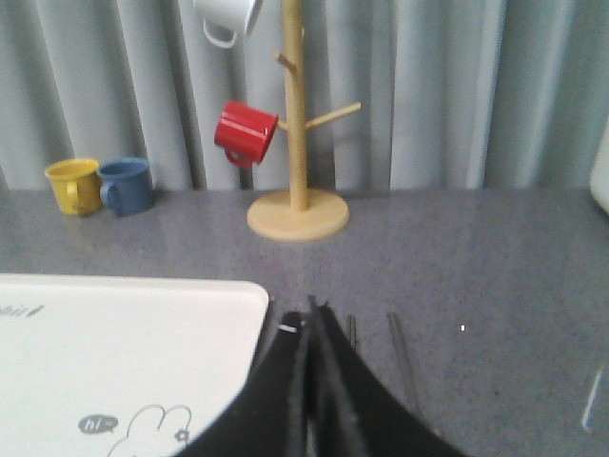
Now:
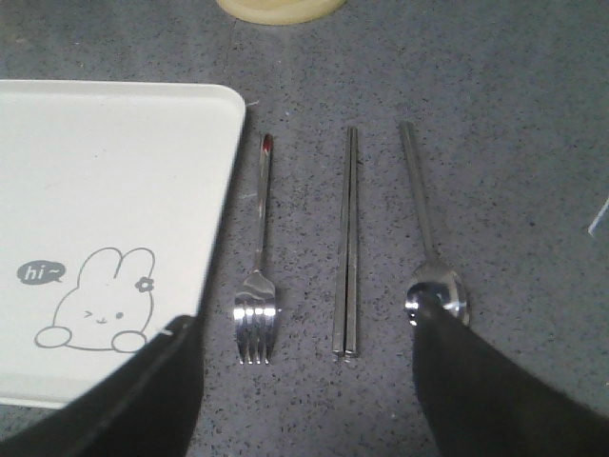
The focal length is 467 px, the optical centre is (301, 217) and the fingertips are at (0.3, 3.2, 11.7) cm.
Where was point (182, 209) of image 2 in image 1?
[215, 376]
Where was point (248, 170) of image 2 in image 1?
[268, 347]
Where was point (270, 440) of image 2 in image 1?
out of view
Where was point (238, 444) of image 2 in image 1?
out of view
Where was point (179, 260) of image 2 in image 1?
[211, 416]
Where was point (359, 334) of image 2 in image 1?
out of view
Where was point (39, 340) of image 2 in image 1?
out of view
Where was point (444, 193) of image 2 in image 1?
[425, 368]
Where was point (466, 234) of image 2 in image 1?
[444, 400]
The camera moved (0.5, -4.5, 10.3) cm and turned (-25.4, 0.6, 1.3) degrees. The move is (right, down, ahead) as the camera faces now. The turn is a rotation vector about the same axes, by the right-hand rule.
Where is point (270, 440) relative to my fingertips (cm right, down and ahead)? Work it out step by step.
Same point in image 1: out of view, so can't triangulate
Estimated depth ≈ 24.2 cm
Right of the camera ≈ -1.6 cm
Down from the camera ≈ 11.4 cm
Offset = (right, down, depth) - fingertips = (-1.6, 11.4, 24.2) - (0.3, 3.2, 11.7) = (-1.9, 8.2, 12.5) cm
Would closing now pinch that exact spot? no
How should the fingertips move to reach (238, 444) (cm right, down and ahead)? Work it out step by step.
Same point in image 1: out of view, so can't triangulate
Estimated depth ≈ 24.2 cm
Right of the camera ≈ -3.2 cm
Down from the camera ≈ 11.6 cm
Offset = (right, down, depth) - fingertips = (-3.2, 11.6, 24.2) - (0.3, 3.2, 11.7) = (-3.5, 8.4, 12.5) cm
Would closing now pinch that exact spot? no
